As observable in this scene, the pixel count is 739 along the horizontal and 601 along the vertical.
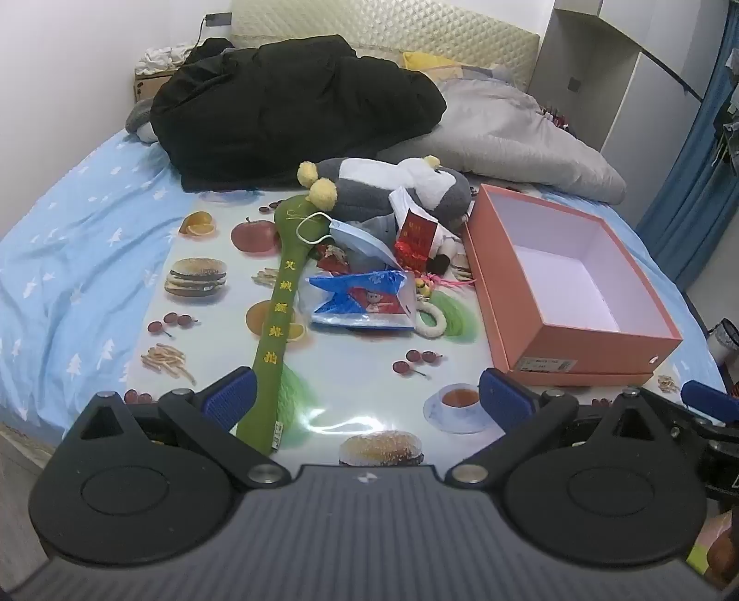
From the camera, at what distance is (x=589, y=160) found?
974 millimetres

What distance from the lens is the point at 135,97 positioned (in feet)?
4.533

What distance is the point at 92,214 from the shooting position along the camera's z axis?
0.516 metres

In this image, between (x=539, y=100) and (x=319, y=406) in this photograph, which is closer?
(x=319, y=406)

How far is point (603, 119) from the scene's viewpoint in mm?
1542

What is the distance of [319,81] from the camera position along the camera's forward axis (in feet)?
2.155

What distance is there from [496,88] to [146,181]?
4.635ft

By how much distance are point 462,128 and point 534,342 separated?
2.146 feet

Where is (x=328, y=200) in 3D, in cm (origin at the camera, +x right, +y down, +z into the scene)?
(-6.2, -13.9, 51.9)

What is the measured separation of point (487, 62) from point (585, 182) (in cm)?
123.7

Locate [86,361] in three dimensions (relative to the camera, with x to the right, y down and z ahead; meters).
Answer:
(-0.360, 0.090, 0.324)

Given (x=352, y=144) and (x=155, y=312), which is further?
(x=352, y=144)

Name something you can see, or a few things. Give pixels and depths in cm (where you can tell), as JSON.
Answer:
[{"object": "grey duvet", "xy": [509, 135]}, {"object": "black coat", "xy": [296, 105], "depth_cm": 63.6}, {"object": "food-print mat", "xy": [351, 369], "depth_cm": 41.0}, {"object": "blue face mask", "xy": [354, 240], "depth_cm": 47.7}, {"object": "white ring", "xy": [431, 318]}, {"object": "blue sheet", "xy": [70, 258]}]

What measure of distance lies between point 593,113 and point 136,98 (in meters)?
2.715

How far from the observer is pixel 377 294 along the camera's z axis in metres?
0.442

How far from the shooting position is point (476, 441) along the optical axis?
0.364m

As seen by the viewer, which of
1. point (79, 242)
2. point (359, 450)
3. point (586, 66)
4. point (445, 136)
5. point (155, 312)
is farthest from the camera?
point (586, 66)

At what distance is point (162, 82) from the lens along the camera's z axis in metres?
1.351
